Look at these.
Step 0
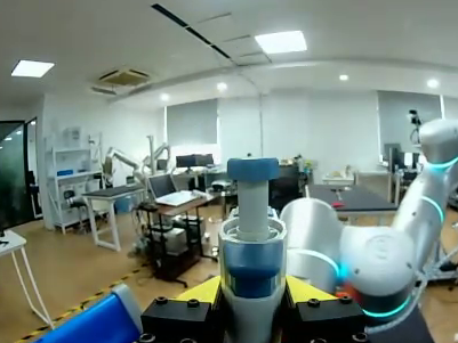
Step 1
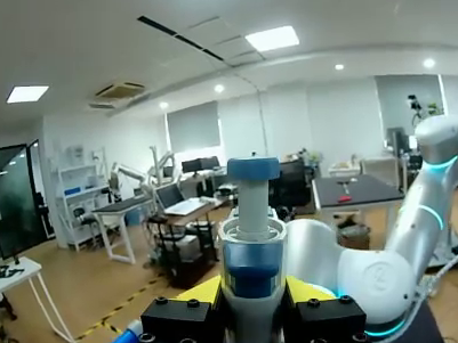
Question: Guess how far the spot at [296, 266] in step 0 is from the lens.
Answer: I'd estimate 0.26 m.

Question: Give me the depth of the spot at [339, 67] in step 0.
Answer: That's 3.43 m.

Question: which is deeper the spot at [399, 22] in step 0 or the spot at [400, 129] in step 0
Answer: I think the spot at [400, 129] in step 0.

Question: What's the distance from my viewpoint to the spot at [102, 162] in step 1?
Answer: 4.65 m, roughly.

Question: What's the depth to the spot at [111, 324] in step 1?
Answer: Roughly 1.60 m from the viewpoint.

